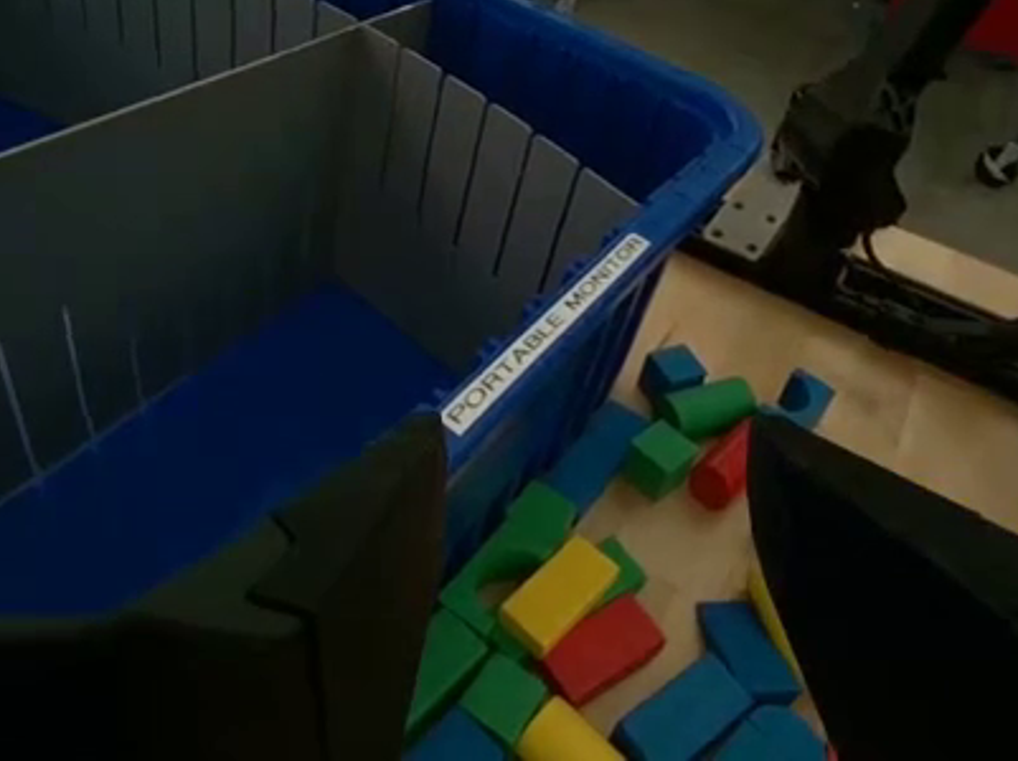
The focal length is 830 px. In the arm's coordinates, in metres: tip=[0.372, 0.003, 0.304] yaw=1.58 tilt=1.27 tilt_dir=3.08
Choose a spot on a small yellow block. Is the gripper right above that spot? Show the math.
Small yellow block: at (554, 599)
Going straight down, the gripper lands: below the picture
Error right in the picture ≈ 0.053 m
Error up in the picture ≈ 0.153 m
Picture right, in the arm's axes = (cos(yaw), sin(yaw)) = (cos(1.58), sin(1.58)) = (-0.009, 1.000)
Picture up, in the arm's axes = (-sin(yaw), cos(yaw)) = (-1.000, -0.009)
Move = error right × picture right + error up × picture up = 0.053 × (-0.009, 1.000) + 0.153 × (-1.000, -0.009) = (-0.153, 0.052) m
Goal = tip + move = (0.372, 0.003) + (-0.153, 0.052) = (0.219, 0.055) m
Length of the move = √((-0.153)² + 0.052²) = 0.162 m
Lined up (within 0.02 m)? 0.162 ≥ 0.02, so no
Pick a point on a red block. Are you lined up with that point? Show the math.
Red block: at (615, 637)
Going straight down, the gripper lands: below the picture
Error right in the picture ≈ 0.086 m
Error up in the picture ≈ 0.144 m
Picture right, in the arm's axes = (cos(yaw), sin(yaw)) = (cos(1.58), sin(1.58)) = (-0.009, 1.000)
Picture up, in the arm's axes = (-sin(yaw), cos(yaw)) = (-1.000, -0.009)
Move = error right × picture right + error up × picture up = 0.086 × (-0.009, 1.000) + 0.144 × (-1.000, -0.009) = (-0.145, 0.085) m
Goal = tip + move = (0.372, 0.003) + (-0.145, 0.085) = (0.227, 0.088) m
Length of the move = √((-0.145)² + 0.085²) = 0.168 m
Lined up (within 0.02 m)? 0.168 ≥ 0.02, so no
